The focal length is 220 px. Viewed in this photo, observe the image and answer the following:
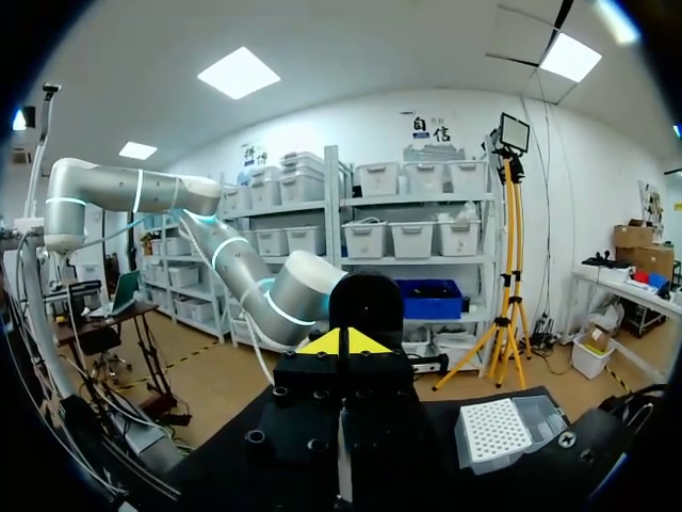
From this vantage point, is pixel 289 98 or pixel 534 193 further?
pixel 289 98

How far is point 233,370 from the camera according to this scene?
1576mm

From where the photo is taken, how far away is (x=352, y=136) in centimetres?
205.5

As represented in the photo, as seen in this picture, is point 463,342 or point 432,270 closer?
point 463,342

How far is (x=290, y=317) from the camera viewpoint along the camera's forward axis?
0.333 metres

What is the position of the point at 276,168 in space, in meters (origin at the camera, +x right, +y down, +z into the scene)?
(-0.602, -0.709, 1.806)

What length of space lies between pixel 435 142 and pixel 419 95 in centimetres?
57.3

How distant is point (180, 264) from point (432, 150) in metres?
3.482

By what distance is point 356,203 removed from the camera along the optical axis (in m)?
1.537

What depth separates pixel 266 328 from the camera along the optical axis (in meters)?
0.338

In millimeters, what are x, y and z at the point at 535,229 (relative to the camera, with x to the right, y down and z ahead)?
(1799, -186, 1562)

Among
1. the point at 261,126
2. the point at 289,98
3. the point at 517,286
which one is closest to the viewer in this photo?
the point at 517,286

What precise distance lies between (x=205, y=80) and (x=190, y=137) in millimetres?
1412

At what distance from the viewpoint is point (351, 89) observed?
1881 mm

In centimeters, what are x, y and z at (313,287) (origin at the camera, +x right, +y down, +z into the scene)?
(-4.7, 5.6, 32.7)

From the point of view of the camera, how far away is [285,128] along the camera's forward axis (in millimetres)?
2273

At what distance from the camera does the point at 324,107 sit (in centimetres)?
211.7

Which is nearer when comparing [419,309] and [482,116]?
[419,309]

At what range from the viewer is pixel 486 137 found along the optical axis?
3.983 ft

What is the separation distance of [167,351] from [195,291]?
810 millimetres

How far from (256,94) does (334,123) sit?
0.912 m

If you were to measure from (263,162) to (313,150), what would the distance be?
652 millimetres

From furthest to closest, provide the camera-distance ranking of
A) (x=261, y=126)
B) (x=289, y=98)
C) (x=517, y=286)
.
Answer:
(x=261, y=126) → (x=289, y=98) → (x=517, y=286)
